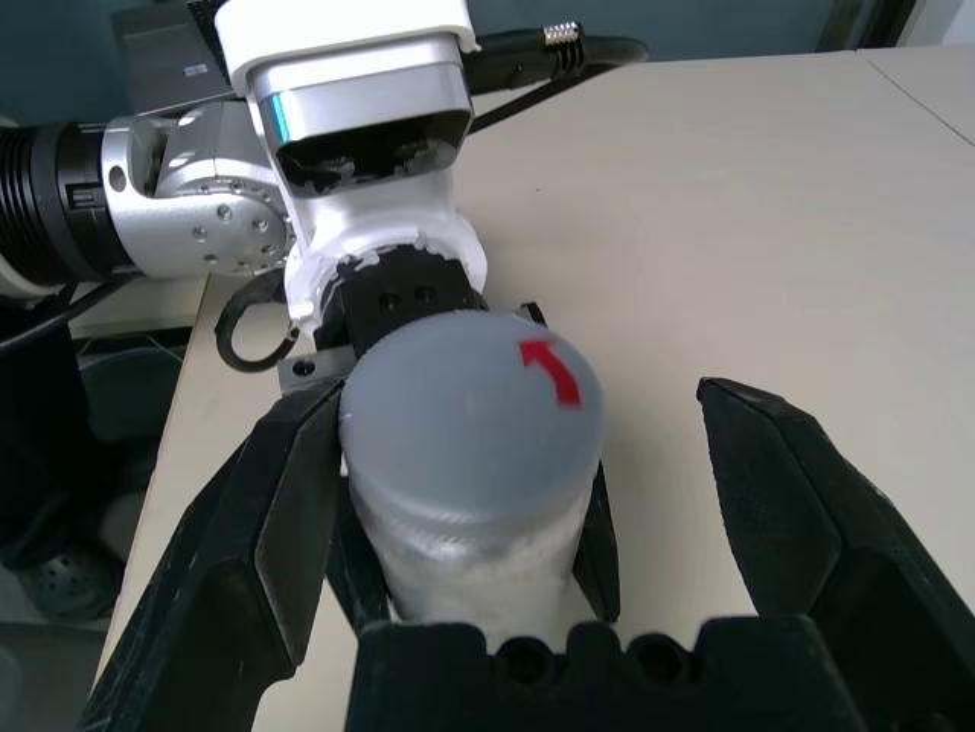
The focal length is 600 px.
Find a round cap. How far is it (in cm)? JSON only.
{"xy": [473, 412], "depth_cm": 11.1}
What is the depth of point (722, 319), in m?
0.35
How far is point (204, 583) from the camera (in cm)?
7.6
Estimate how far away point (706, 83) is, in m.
0.56
